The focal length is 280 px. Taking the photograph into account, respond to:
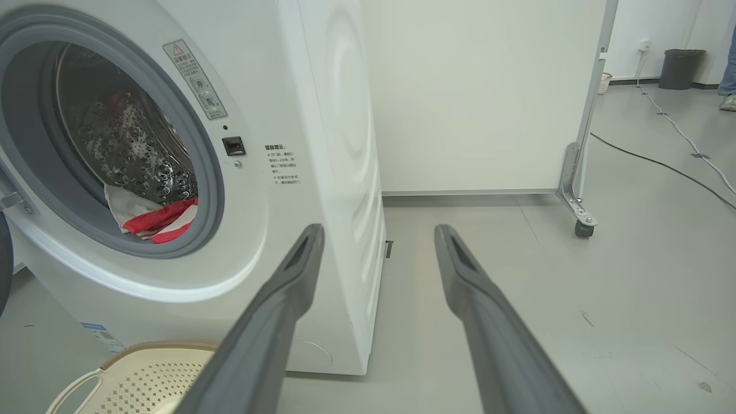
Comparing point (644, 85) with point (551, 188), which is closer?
point (551, 188)

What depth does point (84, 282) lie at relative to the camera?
1.559 ft

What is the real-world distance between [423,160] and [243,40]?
744 millimetres

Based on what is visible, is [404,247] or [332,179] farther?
[404,247]

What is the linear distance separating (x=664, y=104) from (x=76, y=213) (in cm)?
303.3

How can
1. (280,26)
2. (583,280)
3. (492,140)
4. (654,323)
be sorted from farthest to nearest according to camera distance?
(492,140) → (583,280) → (654,323) → (280,26)

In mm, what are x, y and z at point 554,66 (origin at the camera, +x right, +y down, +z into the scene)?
(509, -426, 739)

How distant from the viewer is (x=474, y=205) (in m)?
1.037

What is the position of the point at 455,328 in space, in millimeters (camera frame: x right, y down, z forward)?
(203, 231, 631)

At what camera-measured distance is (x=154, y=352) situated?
0.499 metres

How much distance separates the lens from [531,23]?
696 mm

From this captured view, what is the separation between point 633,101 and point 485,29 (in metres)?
2.107

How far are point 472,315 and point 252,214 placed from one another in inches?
13.58

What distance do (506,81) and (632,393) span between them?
76.9 cm

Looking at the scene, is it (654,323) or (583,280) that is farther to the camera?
(583,280)

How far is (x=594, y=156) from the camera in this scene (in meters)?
1.290

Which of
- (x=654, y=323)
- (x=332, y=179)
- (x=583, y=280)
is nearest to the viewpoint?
(x=332, y=179)

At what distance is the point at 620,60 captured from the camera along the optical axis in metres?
2.349

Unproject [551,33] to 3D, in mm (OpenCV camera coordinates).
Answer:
(476, -493, 700)

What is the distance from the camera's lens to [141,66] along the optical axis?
28.5 cm

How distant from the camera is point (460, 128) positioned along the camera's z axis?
85.8cm

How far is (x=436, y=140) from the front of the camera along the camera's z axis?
2.910ft

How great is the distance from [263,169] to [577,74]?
88.1 cm
